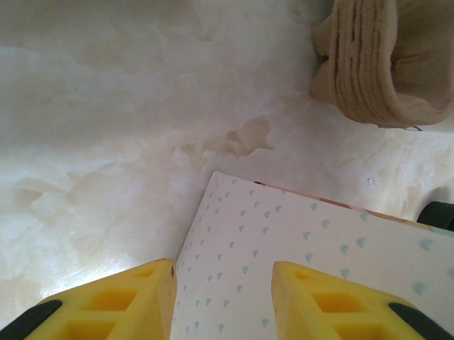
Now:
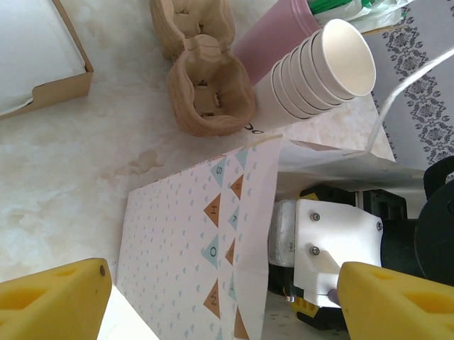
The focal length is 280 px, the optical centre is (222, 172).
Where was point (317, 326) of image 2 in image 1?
moved
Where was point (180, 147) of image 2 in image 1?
[303, 125]
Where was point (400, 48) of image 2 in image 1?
out of view
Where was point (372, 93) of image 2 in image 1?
out of view
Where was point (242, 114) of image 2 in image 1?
[434, 100]
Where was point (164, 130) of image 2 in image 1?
[288, 91]
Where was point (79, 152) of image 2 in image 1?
[155, 97]
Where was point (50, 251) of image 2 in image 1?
[77, 261]
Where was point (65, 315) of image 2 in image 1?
on the gripper
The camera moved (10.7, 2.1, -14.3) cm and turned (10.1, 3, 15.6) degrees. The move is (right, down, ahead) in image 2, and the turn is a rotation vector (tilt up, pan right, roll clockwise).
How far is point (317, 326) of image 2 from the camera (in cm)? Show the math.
In image 1: it moved, so can't triangulate
Estimated depth: about 19.9 cm
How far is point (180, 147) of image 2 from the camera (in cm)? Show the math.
In image 1: (303, 125)
Lens distortion: small
With the camera's turn undone = (303, 125) rotated by (-10.1, -3, -15.6) degrees = (278, 157)
Parallax in x = 278 - 180 = 98 px
Pixels from centre = 278 - 222 = 56 px
Depth = (focal length * move right - pixels from centre * move ahead) / parallax = (280 * 10.7 - 56 * (-14.3)) / 98 = (2996 - (-800.8)) / 98 = 3796.8 / 98 = 38.7 cm
